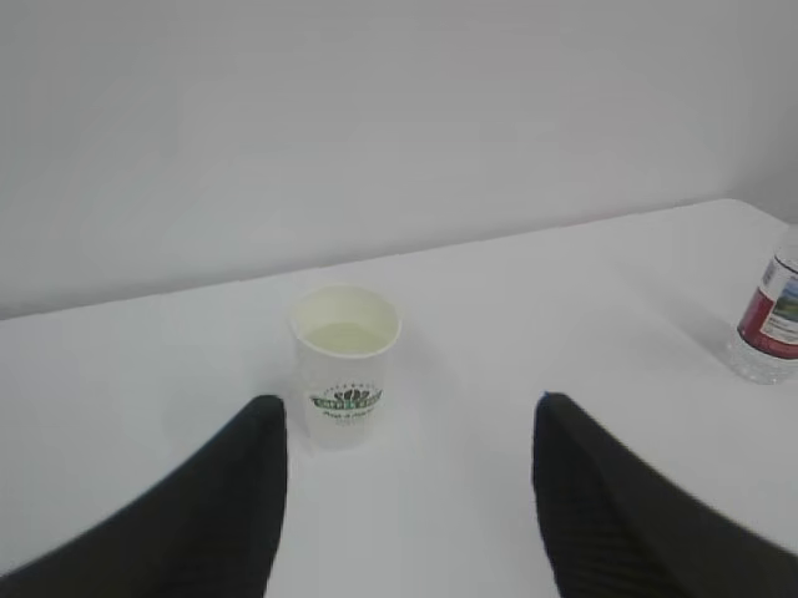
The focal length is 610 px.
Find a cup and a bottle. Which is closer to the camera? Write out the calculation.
Cup: at (344, 327), depth ~ 48.1 cm
Bottle: at (763, 345), depth ~ 58.9 cm
Depths: 48.1 < 58.9
Closer: cup
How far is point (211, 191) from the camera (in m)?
0.619
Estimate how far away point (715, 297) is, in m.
0.725
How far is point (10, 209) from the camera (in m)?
0.548
